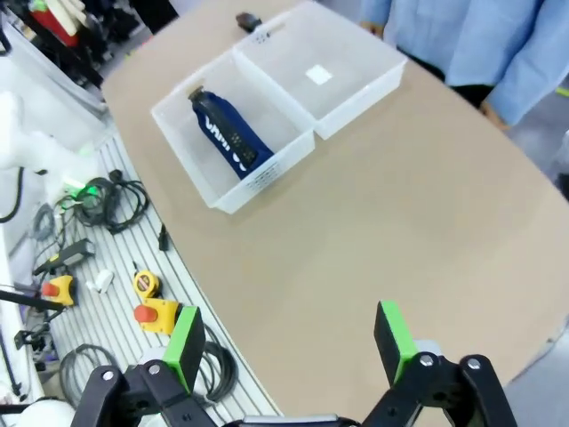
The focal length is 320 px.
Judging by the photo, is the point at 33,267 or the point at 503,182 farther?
the point at 33,267

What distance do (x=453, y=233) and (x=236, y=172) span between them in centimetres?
38.6

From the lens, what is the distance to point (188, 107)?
648mm

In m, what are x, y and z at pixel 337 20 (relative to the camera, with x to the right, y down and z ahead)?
(0.107, -0.408, 0.573)

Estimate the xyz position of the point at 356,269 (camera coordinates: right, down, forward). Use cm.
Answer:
(10.9, 7.7, 48.2)

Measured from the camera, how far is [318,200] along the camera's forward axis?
532 mm

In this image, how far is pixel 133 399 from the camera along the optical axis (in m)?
0.091

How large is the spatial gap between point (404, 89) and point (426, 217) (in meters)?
0.259

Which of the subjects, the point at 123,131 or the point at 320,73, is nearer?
the point at 320,73

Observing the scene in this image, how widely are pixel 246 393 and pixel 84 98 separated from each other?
2379 millimetres

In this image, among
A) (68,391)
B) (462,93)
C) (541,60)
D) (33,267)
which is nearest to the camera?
(541,60)

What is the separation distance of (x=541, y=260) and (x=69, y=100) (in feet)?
7.787

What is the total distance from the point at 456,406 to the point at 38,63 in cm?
235.9

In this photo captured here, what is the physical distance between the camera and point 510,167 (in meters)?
0.459

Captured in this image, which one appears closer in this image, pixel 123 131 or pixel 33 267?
pixel 123 131

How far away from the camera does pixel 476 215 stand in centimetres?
45.6

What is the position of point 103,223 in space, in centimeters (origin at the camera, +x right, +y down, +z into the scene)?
(-50.5, 1.2, 80.3)

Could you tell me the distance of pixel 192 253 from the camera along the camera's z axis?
22.21 inches

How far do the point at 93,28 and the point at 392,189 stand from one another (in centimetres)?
303.2

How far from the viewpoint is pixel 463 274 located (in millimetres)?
435

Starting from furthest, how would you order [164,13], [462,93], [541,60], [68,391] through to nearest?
[164,13] → [68,391] → [462,93] → [541,60]

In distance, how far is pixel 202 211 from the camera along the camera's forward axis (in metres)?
0.586

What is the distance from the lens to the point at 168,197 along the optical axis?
0.617 m
